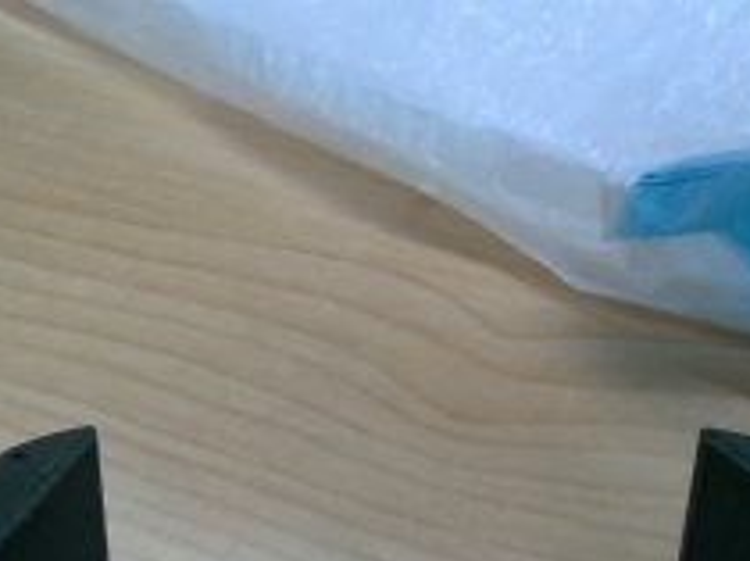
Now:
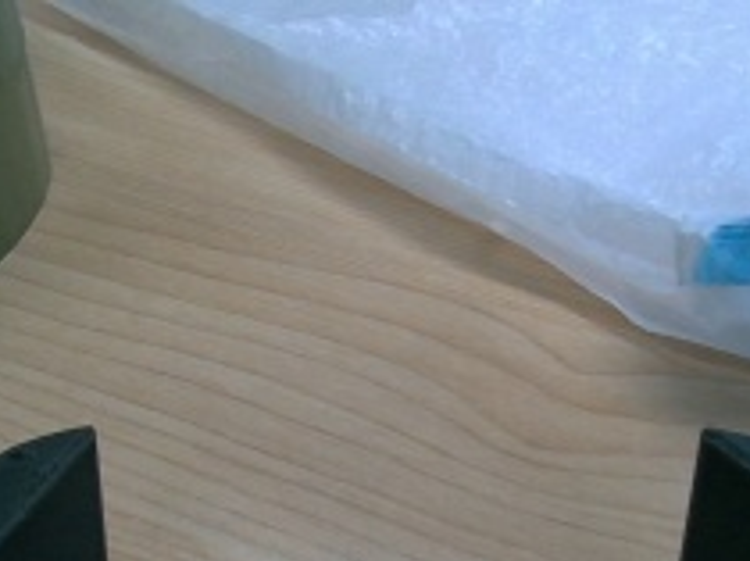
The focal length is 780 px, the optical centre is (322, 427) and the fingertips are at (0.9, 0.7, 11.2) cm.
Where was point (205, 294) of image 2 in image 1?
[122, 273]
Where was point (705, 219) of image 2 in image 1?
[630, 168]
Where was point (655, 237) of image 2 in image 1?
[581, 190]
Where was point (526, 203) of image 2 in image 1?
[450, 161]
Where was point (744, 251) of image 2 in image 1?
[666, 200]
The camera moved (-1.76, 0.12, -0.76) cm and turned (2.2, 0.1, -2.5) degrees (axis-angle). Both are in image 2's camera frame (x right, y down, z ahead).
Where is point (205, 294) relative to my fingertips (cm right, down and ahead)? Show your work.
In image 1: (122, 273)
Lens distortion: small
Without the rotation = (122, 273) rotated by (-2.2, -0.1, 2.5) degrees = (128, 295)
Disparity in x = 128 - 205 = -77 px
Pixels from centre = 128 - 322 = -194 px
Depth = (focal length * move right - pixels from centre * move ahead) / disparity = (780 * (-1.76) - (-194) * (-0.76)) / (-77) = (-1372.8 - 147.44) / (-77) = -1520.24 / (-77) = 19.7 cm
Right of the camera = (x - centre x) * depth / focal length = (205 - 322) * 19.7 / 780 = -3.0 cm
Down from the camera = (y - centre y) * depth / focal length = (294 - 427) * 19.7 / 780 = -3.4 cm
From the fingertips = (right, down, depth) - fingertips = (-3.0, -3.4, 19.7) - (0.9, 0.7, 11.2) = (-3.9, -4.1, 8.5) cm
Between the fingers? no
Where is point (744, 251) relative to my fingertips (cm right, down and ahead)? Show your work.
In image 1: (666, 200)
Lens distortion: small
Without the rotation = (666, 200) rotated by (-2.2, -0.1, 2.5) degrees = (670, 247)
Disparity in x = 670 - 744 = -74 px
Pixels from centre = 670 - 322 = 348 px
Depth = (focal length * move right - pixels from centre * move ahead) / disparity = (780 * (-1.76) - 348 * (-0.76)) / (-74) = (-1372.8 - (-264.48)) / (-74) = -1108.32 / (-74) = 15.0 cm
Right of the camera = (x - centre x) * depth / focal length = (744 - 322) * 15.0 / 780 = 8.1 cm
Down from the camera = (y - centre y) * depth / focal length = (251 - 427) * 15.0 / 780 = -3.4 cm
From the fingertips = (right, down, depth) - fingertips = (8.1, -3.4, 15.0) - (0.9, 0.7, 11.2) = (7.2, -4.1, 3.8) cm
Between the fingers? no
